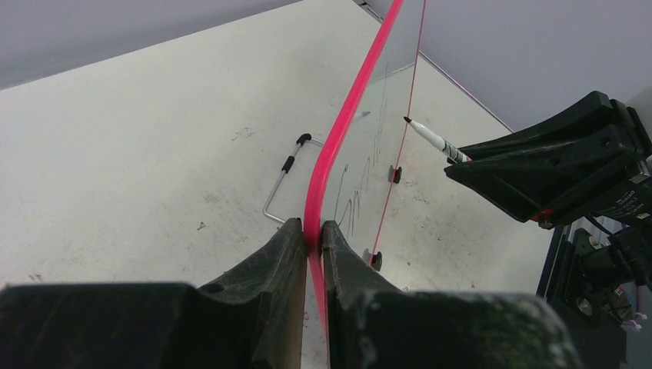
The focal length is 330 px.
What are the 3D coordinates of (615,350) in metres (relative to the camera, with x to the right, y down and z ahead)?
(0.458, 0.255, 0.517)

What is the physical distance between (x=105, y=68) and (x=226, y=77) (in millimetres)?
163

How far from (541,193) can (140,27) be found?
54.6 cm

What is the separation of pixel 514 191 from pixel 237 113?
38.0 centimetres

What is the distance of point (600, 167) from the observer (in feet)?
0.757

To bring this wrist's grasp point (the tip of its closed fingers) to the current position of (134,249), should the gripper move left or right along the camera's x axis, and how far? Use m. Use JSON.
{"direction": "left", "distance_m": 0.197}

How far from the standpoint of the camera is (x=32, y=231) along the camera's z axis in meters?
0.327

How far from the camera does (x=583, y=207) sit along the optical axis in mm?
255

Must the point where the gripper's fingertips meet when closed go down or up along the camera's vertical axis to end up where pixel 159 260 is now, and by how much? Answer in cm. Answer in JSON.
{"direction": "down", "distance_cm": 6.0}

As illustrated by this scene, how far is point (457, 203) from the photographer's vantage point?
570mm

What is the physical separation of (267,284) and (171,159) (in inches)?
15.46

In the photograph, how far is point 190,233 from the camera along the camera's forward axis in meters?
0.381

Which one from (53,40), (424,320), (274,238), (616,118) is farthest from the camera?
(53,40)

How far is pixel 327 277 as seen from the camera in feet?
0.272

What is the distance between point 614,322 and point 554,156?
1.639ft

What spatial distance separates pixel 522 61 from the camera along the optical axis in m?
0.734

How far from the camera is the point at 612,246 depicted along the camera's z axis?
526 millimetres

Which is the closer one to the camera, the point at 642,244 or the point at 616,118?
the point at 616,118

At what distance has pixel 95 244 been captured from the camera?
34.0 centimetres

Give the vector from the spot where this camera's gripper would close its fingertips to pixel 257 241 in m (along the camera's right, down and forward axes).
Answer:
(-0.076, 0.047, 0.256)

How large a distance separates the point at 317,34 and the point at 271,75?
7.22 inches

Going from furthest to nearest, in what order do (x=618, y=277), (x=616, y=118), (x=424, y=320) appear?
(x=618, y=277), (x=616, y=118), (x=424, y=320)

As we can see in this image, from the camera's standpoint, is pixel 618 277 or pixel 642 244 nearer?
pixel 642 244

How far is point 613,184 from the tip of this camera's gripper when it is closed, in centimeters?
22.6

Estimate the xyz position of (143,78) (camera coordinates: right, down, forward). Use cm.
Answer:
(-25.6, -15.7, 46.7)

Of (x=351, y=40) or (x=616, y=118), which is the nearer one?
(x=616, y=118)

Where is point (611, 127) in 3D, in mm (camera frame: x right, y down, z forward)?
(196, -41, 223)
